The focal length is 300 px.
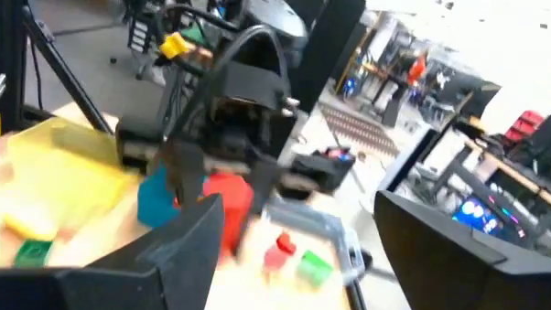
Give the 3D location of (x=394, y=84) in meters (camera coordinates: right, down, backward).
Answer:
(2.087, -1.243, -5.336)

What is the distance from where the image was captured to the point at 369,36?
5.481m

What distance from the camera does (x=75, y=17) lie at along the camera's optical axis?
3797 mm

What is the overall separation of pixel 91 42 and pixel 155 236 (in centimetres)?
444.6

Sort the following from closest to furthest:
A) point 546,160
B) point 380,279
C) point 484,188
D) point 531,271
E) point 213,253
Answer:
1. point 531,271
2. point 213,253
3. point 380,279
4. point 484,188
5. point 546,160

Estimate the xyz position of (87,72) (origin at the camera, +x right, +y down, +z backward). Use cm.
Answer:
(-187.7, -82.2, -287.3)

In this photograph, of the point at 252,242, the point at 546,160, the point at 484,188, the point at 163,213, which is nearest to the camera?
the point at 163,213

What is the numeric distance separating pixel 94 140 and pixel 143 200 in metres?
0.193

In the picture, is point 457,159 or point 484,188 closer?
point 484,188

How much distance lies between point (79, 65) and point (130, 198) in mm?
3098

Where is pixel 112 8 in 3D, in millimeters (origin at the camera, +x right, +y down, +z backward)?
(-2766, -2479, -4899)

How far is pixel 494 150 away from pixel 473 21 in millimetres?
2292

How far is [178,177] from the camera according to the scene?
0.773 feet

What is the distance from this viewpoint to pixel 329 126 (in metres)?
4.967

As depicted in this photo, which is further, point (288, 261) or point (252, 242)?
point (252, 242)

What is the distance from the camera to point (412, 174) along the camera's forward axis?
14.098 ft

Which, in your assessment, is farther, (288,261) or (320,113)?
(320,113)

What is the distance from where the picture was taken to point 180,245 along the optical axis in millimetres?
69

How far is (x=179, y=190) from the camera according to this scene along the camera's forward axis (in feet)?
0.769

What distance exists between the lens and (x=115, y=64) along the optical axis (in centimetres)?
333.0

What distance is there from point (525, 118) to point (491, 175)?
3.984 ft

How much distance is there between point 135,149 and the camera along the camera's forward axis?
0.820 feet

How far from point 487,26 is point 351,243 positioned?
538.3 centimetres
